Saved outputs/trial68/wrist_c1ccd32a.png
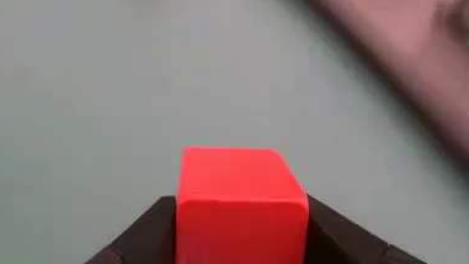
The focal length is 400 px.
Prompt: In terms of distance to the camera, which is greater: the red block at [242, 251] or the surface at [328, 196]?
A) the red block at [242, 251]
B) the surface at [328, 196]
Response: B

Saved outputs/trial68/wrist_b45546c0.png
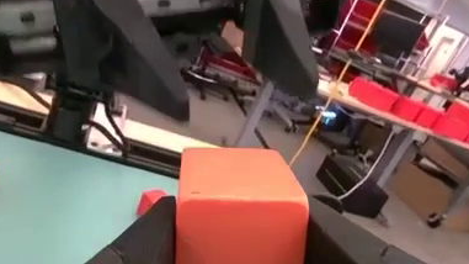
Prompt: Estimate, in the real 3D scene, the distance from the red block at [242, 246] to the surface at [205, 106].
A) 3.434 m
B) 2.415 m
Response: A

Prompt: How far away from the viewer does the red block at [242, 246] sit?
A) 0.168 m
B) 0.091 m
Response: B

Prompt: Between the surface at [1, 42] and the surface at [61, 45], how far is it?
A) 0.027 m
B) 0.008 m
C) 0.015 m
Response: A

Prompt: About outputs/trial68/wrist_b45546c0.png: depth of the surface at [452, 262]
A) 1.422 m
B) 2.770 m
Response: B

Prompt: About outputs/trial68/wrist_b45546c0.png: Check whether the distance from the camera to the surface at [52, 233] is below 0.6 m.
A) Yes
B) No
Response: A

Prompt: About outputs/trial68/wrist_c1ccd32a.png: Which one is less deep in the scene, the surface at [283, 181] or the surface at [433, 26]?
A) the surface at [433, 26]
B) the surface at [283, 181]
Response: B

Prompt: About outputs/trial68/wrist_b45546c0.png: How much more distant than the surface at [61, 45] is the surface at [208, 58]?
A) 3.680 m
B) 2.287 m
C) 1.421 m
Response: A

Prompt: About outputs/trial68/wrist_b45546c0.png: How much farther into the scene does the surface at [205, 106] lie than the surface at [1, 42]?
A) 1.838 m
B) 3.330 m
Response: B

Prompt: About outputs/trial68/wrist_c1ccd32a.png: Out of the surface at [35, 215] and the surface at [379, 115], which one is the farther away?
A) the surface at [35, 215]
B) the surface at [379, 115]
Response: B

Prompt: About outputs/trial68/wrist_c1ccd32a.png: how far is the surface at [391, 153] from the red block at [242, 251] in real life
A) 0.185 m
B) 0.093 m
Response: A

